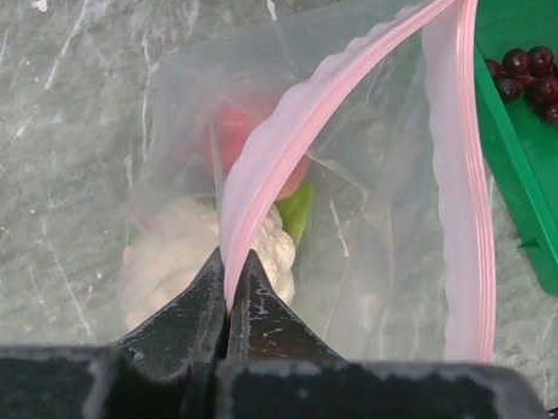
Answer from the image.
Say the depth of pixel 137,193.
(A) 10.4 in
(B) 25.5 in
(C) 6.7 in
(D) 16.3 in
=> (D) 16.3 in
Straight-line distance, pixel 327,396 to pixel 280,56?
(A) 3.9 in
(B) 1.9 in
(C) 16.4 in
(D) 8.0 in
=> (C) 16.4 in
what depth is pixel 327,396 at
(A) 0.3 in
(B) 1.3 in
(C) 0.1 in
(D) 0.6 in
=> (B) 1.3 in
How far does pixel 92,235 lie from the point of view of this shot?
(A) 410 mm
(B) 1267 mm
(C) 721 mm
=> (A) 410 mm
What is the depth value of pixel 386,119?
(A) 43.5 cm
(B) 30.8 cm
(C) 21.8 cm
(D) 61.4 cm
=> (A) 43.5 cm
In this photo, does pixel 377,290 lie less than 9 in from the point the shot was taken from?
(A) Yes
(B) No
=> (B) No
